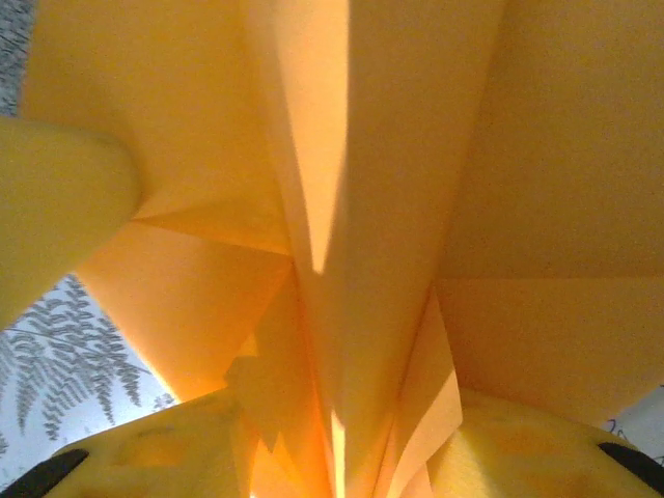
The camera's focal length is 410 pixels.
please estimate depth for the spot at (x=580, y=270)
82mm

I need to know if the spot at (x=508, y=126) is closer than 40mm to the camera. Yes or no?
no

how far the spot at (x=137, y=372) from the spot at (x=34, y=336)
60mm

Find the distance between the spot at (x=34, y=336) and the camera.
166mm

